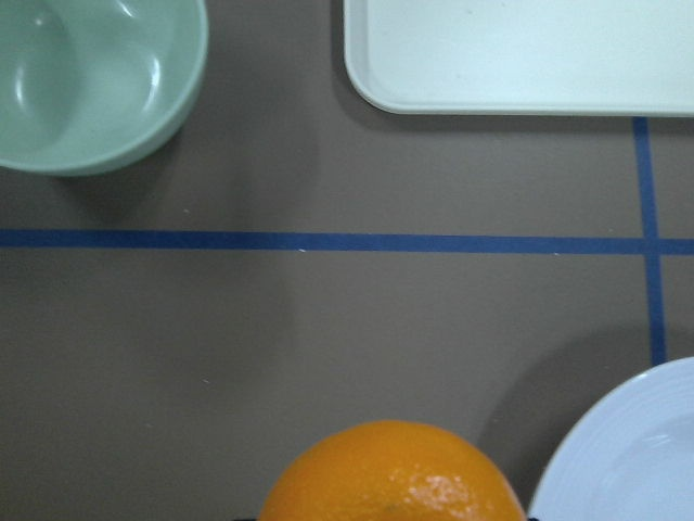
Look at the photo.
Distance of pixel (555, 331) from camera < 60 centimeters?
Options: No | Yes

Yes

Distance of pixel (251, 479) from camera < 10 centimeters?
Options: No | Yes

No

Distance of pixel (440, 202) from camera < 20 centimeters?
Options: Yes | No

No

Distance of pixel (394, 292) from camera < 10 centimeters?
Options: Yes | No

No

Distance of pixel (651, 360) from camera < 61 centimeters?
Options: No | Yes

Yes

